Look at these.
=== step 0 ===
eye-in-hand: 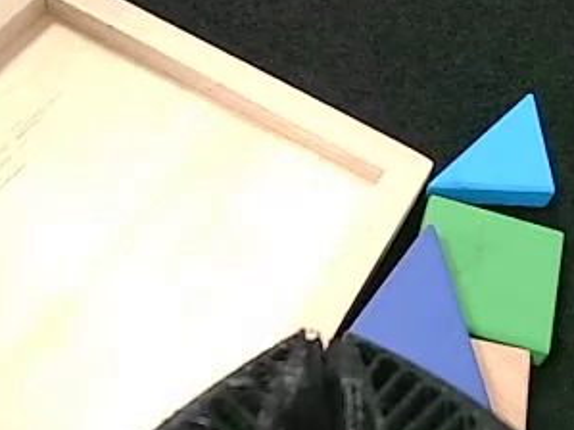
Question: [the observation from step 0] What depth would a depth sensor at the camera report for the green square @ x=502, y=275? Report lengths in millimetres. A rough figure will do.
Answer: 207 mm

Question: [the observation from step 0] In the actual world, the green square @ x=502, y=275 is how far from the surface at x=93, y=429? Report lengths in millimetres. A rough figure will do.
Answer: 98 mm

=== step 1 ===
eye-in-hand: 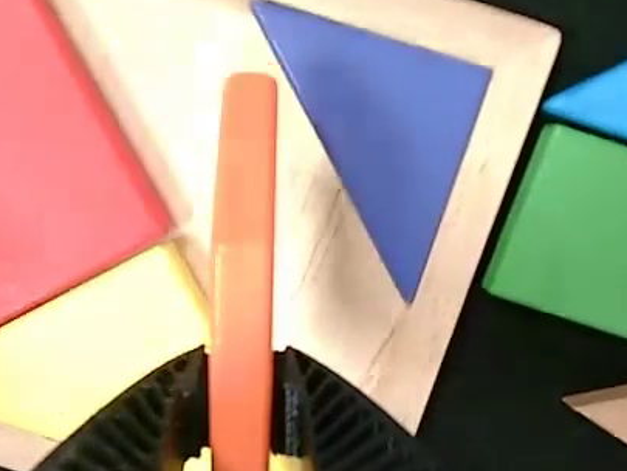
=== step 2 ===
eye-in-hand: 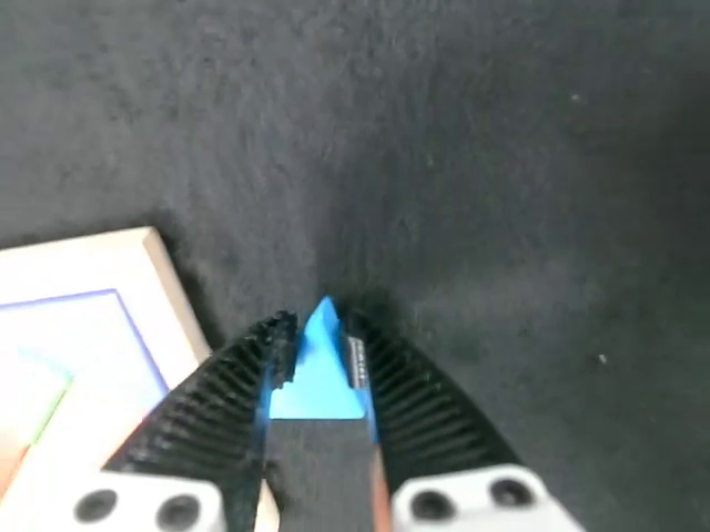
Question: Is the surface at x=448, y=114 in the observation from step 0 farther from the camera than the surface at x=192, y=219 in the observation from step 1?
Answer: yes

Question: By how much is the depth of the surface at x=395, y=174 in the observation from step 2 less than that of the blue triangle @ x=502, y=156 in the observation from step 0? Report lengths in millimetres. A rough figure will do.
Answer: 107 mm

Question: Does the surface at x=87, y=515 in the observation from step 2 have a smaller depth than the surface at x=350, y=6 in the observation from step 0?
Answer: yes

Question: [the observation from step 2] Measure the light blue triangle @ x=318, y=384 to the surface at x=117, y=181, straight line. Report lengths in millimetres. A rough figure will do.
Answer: 70 mm

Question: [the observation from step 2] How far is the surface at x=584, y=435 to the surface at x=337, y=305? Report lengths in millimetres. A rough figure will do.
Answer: 88 mm

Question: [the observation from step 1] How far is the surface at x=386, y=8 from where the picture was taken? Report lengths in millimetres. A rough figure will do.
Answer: 141 mm

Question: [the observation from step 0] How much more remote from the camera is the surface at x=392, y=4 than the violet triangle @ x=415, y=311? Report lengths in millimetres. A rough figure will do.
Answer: 58 mm

